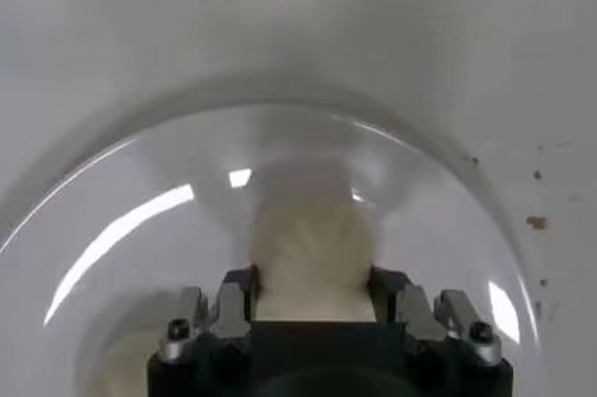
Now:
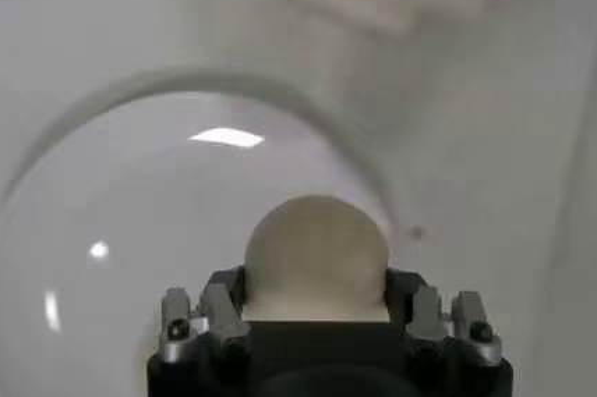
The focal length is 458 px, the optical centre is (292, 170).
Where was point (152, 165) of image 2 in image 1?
[163, 217]
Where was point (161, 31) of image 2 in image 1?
[113, 24]
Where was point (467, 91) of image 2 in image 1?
out of view
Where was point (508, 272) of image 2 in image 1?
out of view
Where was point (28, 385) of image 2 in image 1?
out of view
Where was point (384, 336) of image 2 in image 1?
on the gripper
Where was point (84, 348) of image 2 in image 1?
out of view
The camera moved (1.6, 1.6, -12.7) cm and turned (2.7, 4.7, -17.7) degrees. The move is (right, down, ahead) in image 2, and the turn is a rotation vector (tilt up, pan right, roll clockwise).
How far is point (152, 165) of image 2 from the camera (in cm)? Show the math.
Match in image 1: (163, 217)
Lens distortion: small
Corrected for the turn = (163, 217) rotated by (-2.7, -4.7, 17.7) degrees = (109, 191)
Shift in x = 109 − 152 = -43 px
Pixels from centre = 109 − 292 = -183 px
Depth = (focal length × move right − pixels from centre × move ahead) / shift = (458 × 1.6 − (-183) × (-12.7)) / (-43) = (732.8 − 2324.1) / (-43) = -1591.3 / (-43) = 37.0 cm
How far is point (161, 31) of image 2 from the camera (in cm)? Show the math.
Match in image 1: (113, 24)
Lens distortion: small
Corrected for the turn = (113, 24) rotated by (-2.7, -4.7, 17.7) degrees = (123, -11)
Shift in y = -11 − 31 = -42 px
Pixels from centre = -11 − 170 = -181 px
Depth = (focal length × move down − pixels from centre × move ahead) / shift = (458 × 1.6 − (-181) × (-12.7)) / (-42) = (732.8 − 2298.7) / (-42) = -1565.9 / (-42) = 37.3 cm
